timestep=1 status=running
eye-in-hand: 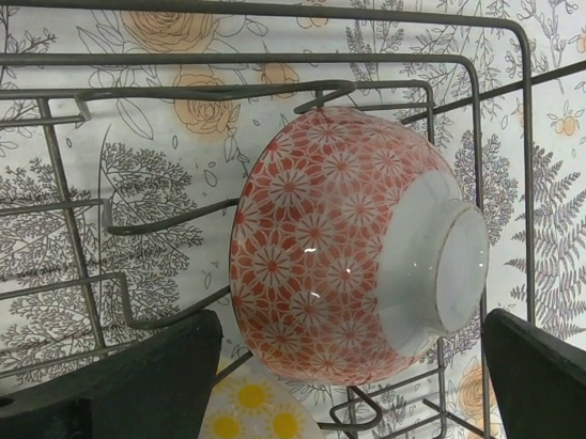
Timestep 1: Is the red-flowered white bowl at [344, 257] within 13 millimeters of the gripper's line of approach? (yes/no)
No

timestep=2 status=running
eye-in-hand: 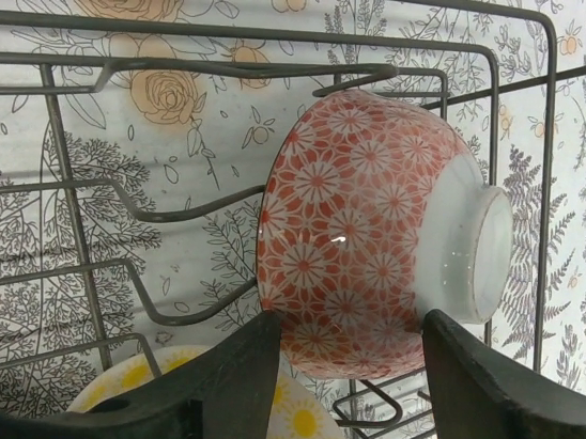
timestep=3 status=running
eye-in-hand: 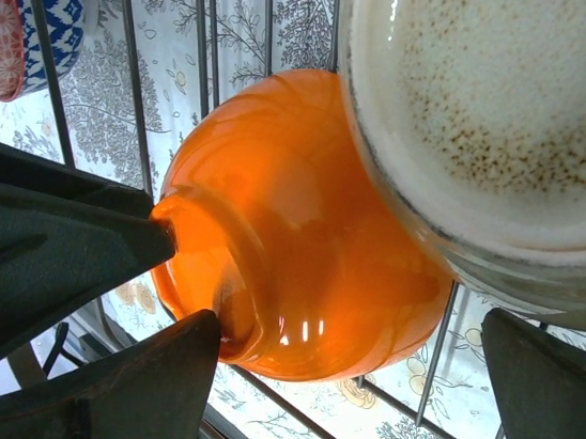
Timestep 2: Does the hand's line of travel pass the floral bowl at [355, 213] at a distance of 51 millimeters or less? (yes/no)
Yes

